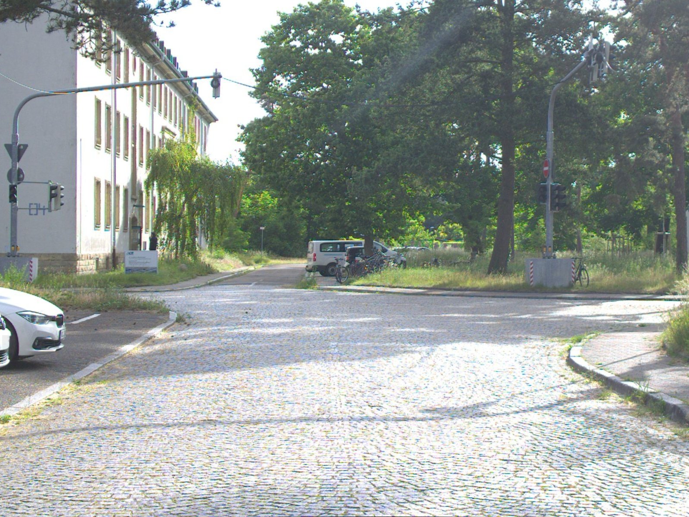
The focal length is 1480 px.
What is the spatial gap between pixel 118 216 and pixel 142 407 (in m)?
52.3

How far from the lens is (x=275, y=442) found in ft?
38.0

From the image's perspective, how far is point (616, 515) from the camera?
866 cm

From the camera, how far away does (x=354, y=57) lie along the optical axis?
68177 millimetres

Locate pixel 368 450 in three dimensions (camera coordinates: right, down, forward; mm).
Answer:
(180, 1441, 11181)

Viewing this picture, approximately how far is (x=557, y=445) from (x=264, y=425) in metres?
2.60

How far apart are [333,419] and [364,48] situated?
56.4m

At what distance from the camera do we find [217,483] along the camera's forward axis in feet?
31.5

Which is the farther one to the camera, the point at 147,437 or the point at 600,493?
the point at 147,437

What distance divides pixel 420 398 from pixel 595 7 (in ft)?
132

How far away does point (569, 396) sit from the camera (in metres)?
15.8

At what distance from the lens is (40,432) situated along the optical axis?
1294 centimetres

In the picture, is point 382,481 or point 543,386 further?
point 543,386

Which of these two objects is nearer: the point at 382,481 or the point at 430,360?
the point at 382,481

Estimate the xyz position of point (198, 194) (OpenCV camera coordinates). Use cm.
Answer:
(-768, -336, 7792)

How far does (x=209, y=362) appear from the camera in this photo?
1961 cm

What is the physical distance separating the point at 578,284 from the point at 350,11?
84.1 ft

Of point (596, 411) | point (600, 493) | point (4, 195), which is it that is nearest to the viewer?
point (600, 493)

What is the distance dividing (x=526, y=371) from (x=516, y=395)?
3.47 meters

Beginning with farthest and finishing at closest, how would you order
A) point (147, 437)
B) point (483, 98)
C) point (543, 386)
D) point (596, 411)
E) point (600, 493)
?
point (483, 98) → point (543, 386) → point (596, 411) → point (147, 437) → point (600, 493)

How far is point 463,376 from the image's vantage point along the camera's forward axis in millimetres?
17864

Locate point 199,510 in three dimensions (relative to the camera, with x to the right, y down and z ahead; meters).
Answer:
(-0.85, 1.46, 8.62)

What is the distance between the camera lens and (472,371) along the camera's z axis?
18.5 meters
